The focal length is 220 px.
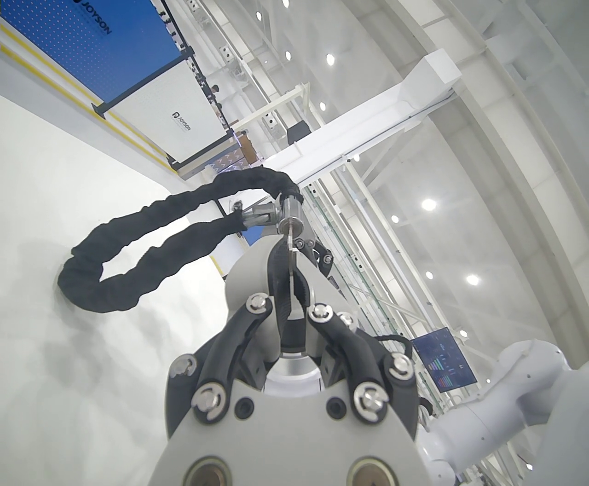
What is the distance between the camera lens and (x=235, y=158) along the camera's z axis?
12.589 ft

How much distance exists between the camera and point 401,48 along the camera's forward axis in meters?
3.309

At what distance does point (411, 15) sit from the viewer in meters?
2.926

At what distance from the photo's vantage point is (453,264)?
437.9 cm

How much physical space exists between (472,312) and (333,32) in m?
6.130

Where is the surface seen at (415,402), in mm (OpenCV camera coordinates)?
(37, 44, 61)

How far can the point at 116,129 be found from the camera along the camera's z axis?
216.8cm

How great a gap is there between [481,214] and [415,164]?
1458 millimetres

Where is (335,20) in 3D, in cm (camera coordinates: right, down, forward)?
(84.3, -410.2, 365.6)

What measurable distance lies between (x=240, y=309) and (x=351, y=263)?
608.8 centimetres

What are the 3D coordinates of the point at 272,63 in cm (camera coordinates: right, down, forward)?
(-38.0, -453.3, 514.4)

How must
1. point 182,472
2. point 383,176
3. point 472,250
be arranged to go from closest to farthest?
point 182,472, point 472,250, point 383,176

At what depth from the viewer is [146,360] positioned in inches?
10.14

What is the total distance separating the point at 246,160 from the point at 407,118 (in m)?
2.781

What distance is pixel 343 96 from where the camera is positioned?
4.366 m

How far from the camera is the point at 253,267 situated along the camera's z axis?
107 millimetres

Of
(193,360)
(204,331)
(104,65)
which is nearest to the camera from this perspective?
(193,360)

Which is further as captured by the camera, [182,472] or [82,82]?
[82,82]

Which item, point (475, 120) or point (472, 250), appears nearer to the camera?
point (475, 120)

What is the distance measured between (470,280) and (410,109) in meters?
3.378

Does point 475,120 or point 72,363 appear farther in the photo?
point 475,120

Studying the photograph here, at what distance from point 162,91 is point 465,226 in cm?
496.7

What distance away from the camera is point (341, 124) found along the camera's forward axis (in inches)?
139.45
